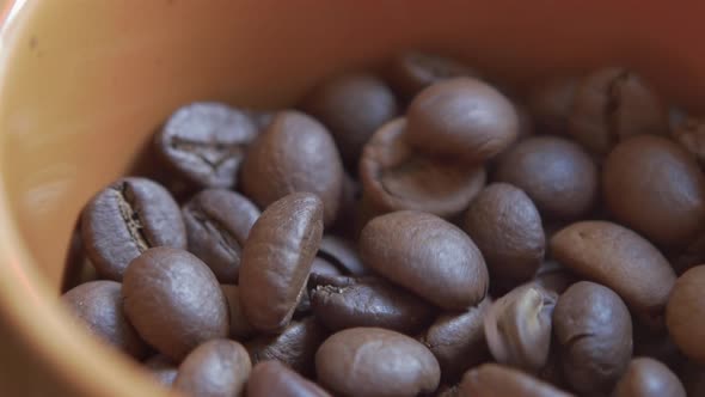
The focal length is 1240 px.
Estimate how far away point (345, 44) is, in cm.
12.0
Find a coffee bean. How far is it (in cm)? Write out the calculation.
Position in the image: (280, 260)
Edges: (257, 329), (301, 193)
Apparent size = √((301 - 257)² + (329 - 193)²) = 143 px
Real size ≈ 1.1 cm
Depth = focal length × real size / apparent size = 1240 × 1.1 / 143 = 9.5 cm
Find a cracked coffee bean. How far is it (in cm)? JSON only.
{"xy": [366, 304], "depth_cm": 9.9}
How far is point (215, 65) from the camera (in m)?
0.11
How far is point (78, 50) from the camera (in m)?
0.10
